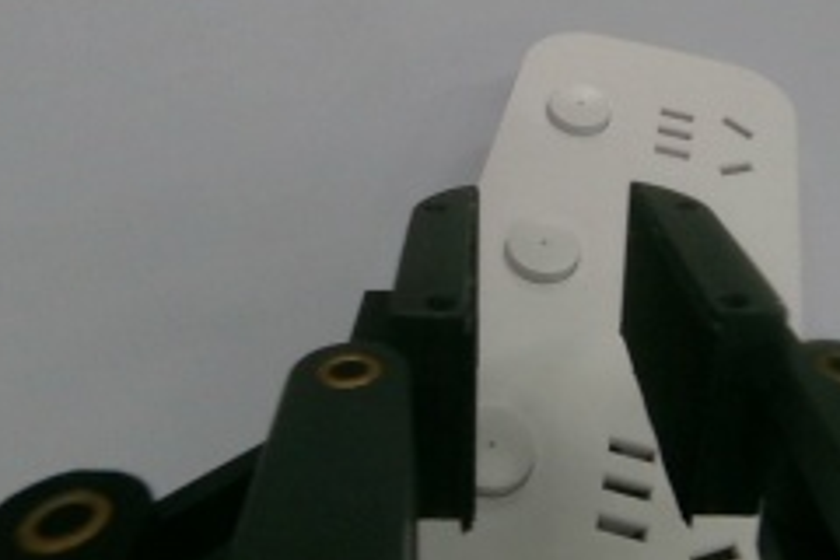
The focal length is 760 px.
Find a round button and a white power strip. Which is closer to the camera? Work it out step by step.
Round button: pixel (540, 243), depth ≈ 14.6 cm
White power strip: pixel (582, 551), depth ≈ 11.2 cm
Comparison: 11.2 < 14.6
Answer: white power strip
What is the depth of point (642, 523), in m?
0.115
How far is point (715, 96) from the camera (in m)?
0.181
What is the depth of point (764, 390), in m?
0.074
